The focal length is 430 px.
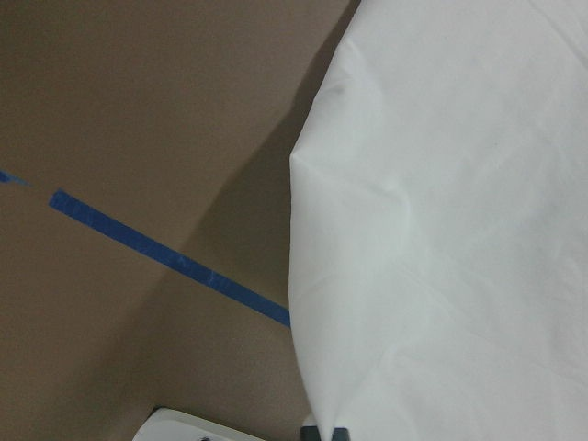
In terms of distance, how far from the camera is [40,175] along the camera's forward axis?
0.759 feet

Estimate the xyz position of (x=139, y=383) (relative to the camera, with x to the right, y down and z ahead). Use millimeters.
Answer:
(-97, 101, 268)

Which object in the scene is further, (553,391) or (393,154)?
(553,391)

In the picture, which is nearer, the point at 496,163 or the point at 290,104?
the point at 290,104

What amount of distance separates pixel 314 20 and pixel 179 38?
8.5 cm

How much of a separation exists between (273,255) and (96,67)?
151mm

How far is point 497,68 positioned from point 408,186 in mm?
117

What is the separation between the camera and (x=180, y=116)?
0.25 m

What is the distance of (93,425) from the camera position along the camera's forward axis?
262mm

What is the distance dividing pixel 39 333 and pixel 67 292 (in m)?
0.03

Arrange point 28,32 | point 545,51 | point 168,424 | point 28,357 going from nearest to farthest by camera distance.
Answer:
point 28,32 < point 28,357 < point 168,424 < point 545,51

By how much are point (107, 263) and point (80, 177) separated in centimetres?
5.2

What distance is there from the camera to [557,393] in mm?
304

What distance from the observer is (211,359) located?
283 millimetres

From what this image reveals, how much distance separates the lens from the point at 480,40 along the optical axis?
30.2 cm

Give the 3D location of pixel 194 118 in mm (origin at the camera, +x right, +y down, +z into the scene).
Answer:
(-59, -62, 253)

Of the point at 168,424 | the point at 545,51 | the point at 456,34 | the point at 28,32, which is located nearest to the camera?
the point at 28,32

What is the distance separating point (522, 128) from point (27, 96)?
0.33 m

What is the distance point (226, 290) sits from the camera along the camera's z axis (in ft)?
0.91

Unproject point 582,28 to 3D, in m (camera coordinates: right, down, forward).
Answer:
(0.228, -0.154, 0.334)

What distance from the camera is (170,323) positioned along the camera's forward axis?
269 mm

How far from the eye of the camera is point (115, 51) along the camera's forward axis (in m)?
0.23

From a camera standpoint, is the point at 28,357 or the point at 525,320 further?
the point at 525,320
